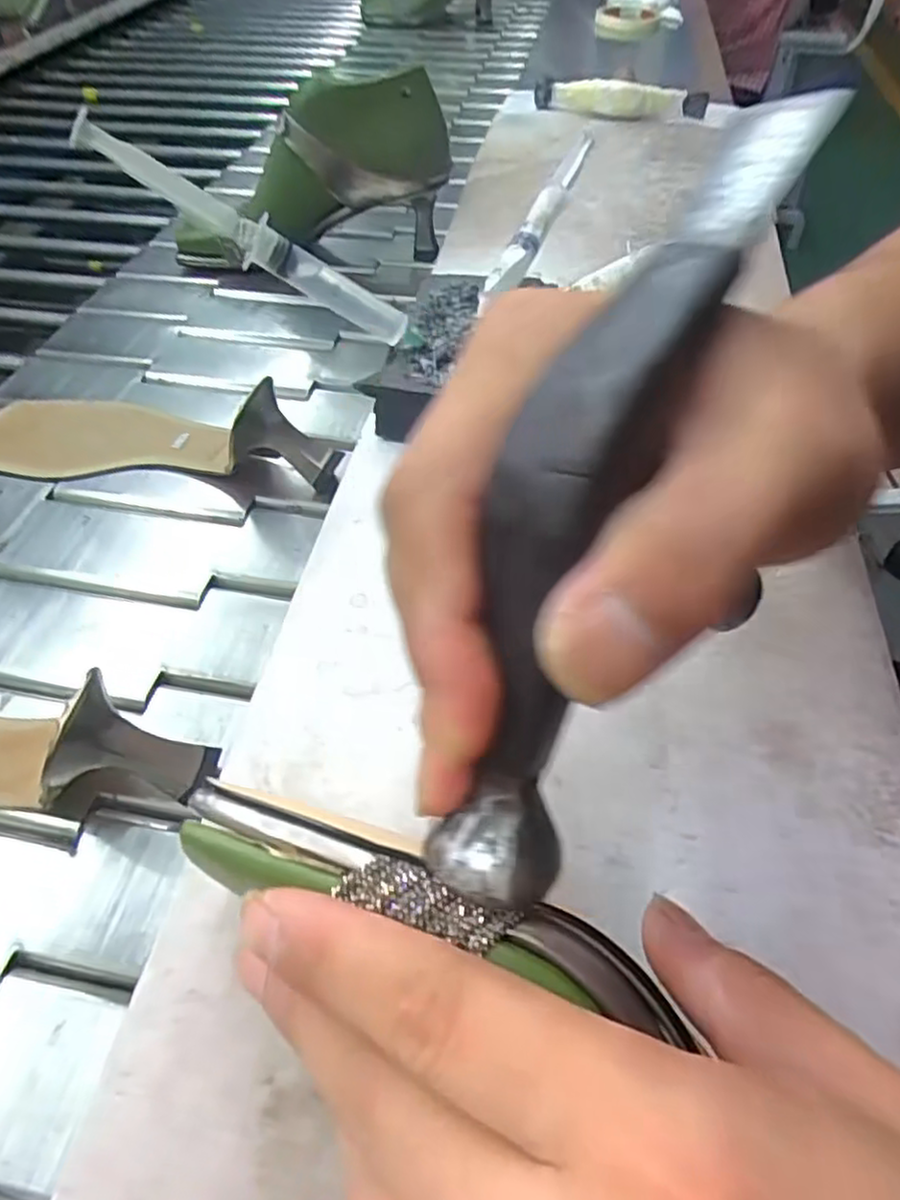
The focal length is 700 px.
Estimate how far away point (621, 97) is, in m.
0.681
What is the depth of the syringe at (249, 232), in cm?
32.1
